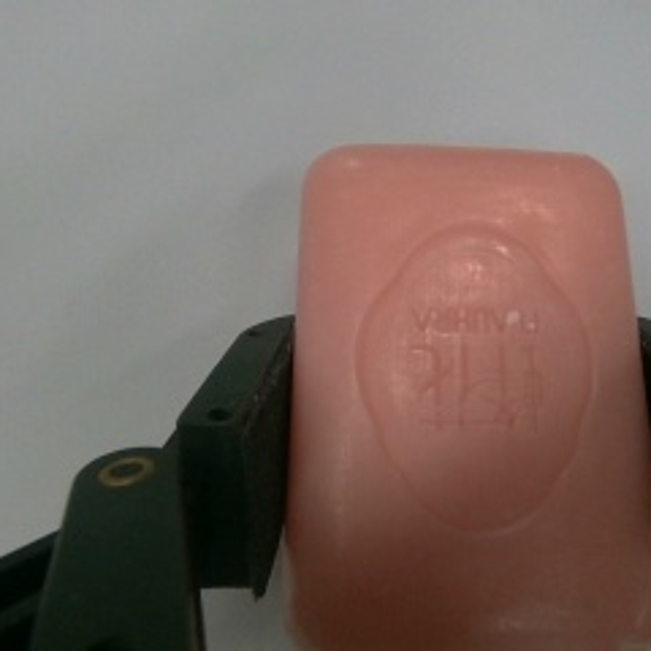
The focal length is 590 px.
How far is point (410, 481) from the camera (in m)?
0.069
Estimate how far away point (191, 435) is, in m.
0.065
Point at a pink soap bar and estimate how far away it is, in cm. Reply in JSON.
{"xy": [473, 524], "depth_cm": 6.8}
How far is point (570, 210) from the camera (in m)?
0.079
